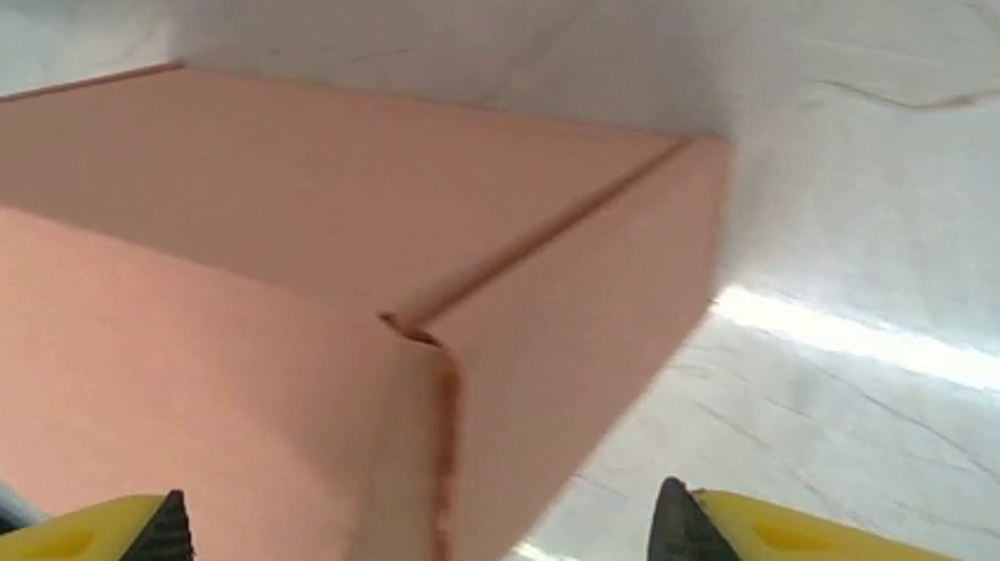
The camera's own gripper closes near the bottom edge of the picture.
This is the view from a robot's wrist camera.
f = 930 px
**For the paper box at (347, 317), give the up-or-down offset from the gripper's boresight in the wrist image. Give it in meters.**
up: 0.018 m

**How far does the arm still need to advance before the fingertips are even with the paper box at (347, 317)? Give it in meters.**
0.013 m

